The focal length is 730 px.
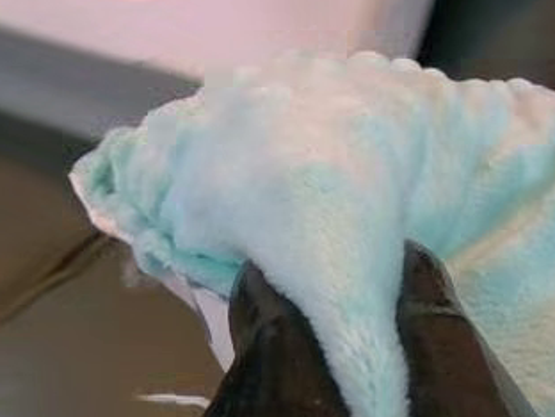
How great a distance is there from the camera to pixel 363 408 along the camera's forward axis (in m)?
0.06

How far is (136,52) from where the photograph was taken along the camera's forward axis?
1.419ft

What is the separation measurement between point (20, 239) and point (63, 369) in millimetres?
108

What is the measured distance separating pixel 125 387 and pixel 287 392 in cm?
35.7

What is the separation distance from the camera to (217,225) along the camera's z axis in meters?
0.10

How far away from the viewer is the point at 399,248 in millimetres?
85

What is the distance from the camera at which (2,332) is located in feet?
1.36

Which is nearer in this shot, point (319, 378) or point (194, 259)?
point (319, 378)

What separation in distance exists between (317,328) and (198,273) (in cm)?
4.0

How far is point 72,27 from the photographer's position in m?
0.44

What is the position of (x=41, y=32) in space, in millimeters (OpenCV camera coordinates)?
(-145, -108, 450)

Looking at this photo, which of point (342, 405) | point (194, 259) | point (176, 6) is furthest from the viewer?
point (176, 6)

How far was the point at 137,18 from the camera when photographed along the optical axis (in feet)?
1.40

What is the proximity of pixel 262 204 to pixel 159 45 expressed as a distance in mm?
361

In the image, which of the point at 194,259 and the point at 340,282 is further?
the point at 194,259

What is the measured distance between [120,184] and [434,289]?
2.91 inches

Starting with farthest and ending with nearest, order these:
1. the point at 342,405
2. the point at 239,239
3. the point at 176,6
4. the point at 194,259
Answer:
the point at 176,6, the point at 194,259, the point at 239,239, the point at 342,405

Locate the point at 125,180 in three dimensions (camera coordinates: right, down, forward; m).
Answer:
(-0.027, -0.005, 0.131)

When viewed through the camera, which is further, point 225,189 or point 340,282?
point 225,189

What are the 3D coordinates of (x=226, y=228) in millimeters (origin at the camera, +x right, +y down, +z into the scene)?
(-6, 3, 93)

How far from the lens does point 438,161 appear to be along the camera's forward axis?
12.0cm

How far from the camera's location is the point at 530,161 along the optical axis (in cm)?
12.7

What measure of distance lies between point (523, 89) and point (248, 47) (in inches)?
10.76
